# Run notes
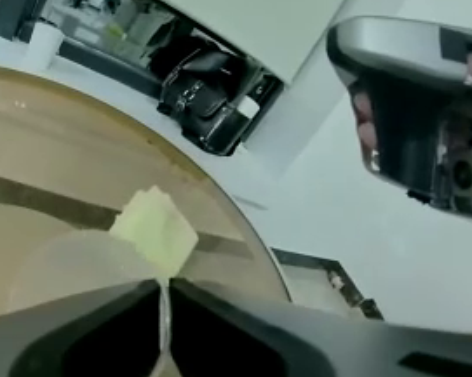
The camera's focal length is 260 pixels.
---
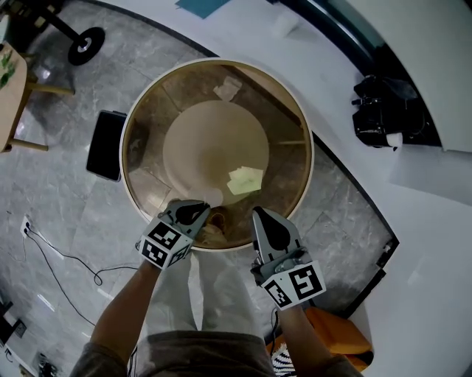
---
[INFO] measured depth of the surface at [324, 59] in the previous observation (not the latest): 0.859 metres
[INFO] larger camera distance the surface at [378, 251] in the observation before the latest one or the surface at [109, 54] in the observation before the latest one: The surface at [378, 251] in the observation before the latest one
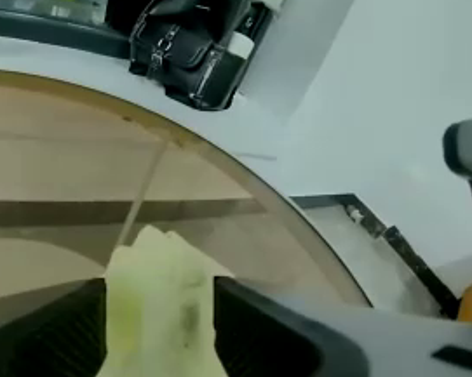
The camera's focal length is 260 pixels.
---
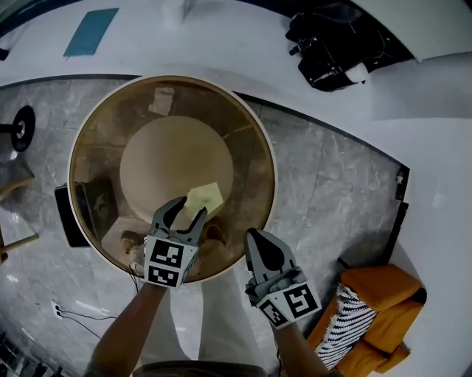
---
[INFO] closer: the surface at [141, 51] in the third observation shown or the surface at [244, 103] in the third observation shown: The surface at [141, 51] in the third observation shown
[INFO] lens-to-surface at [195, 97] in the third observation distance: 0.556 metres
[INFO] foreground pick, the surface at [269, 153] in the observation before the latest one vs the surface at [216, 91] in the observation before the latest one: The surface at [216, 91] in the observation before the latest one
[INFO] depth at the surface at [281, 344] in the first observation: 0.071 metres
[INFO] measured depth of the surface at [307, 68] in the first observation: 0.905 metres
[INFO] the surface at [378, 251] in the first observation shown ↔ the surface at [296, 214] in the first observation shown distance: 0.861 metres
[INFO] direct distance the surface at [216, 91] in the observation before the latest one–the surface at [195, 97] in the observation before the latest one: 0.054 metres
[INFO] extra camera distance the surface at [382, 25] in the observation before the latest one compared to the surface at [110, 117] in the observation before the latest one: 0.401 metres
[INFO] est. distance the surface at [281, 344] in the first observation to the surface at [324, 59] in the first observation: 0.970 metres
